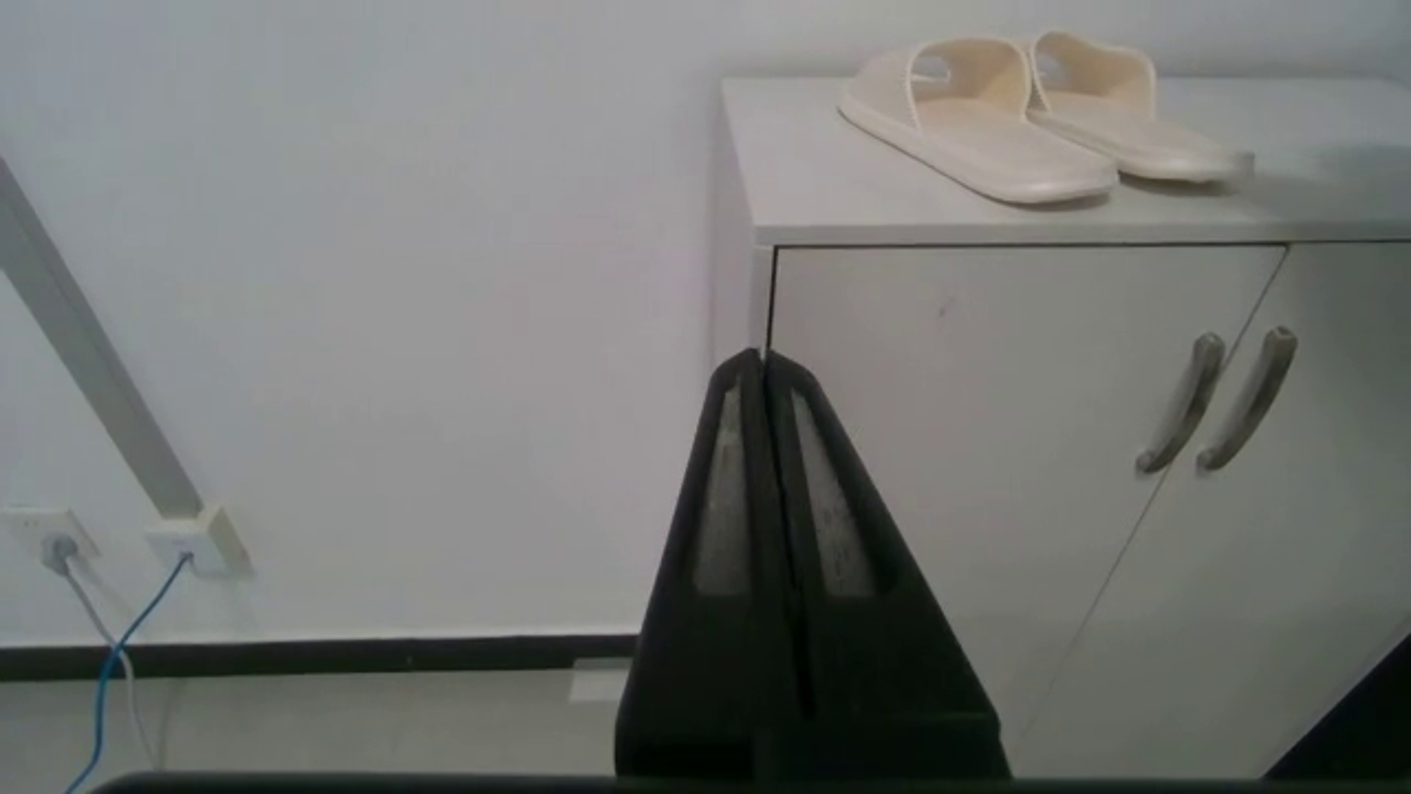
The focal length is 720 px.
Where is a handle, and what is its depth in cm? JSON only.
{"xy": [1282, 342], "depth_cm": 31.2}
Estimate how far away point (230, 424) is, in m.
0.590
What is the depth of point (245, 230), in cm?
49.8
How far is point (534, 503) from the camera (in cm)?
65.6
